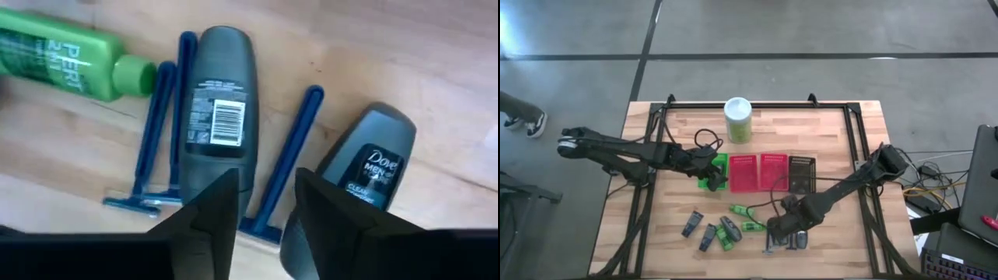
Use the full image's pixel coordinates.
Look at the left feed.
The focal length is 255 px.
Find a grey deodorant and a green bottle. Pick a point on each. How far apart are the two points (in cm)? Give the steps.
Grey deodorant: at (365, 175), depth: about 13.1 cm
Green bottle: at (54, 57), depth: about 13.5 cm
Difference across the image: about 17.7 cm
Depth difference = 13.5 - 13.1 = 0.4 cm
Distance = sqrt(difference across the image^2 + depth difference^2) = sqrt(17.7^2 + 0.4^2) = 17.7 cm
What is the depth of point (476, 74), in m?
0.131
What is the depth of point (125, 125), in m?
0.175
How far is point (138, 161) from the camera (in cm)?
17.7
